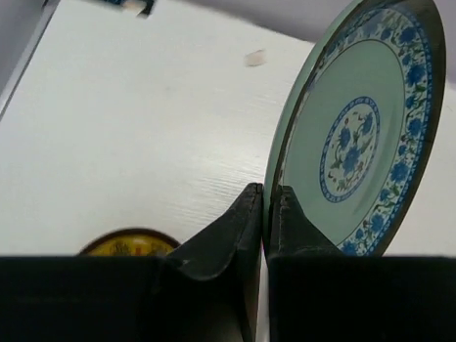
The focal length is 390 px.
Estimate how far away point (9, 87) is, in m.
0.47
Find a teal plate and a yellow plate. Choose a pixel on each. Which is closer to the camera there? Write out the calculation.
Teal plate: at (357, 127), depth: about 18.4 cm
Yellow plate: at (133, 241), depth: about 42.3 cm
Compare the depths: 18.4 < 42.3
Answer: teal plate
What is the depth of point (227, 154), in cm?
48.9
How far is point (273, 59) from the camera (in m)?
0.53
